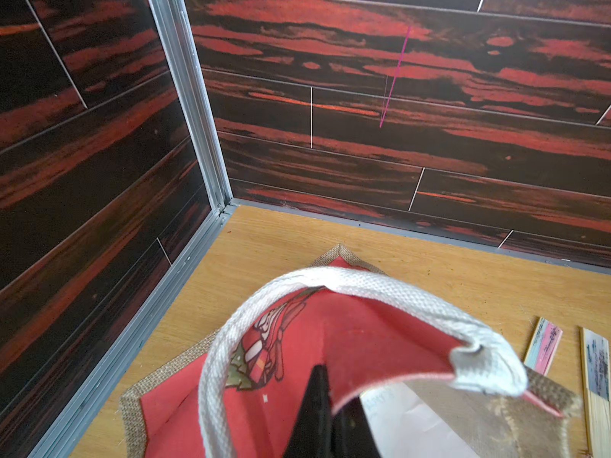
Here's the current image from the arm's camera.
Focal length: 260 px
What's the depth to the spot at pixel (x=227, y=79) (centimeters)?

Estimated at 47.4 cm.

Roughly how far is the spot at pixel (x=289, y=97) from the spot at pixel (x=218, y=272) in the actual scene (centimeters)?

That's roughly 32.8 cm.

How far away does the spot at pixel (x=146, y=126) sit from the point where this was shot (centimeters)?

44.3 cm, roughly.

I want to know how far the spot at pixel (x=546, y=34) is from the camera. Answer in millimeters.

About 311 mm.

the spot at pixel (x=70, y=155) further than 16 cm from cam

yes

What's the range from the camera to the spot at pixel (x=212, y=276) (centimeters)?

About 49.4 cm from the camera.

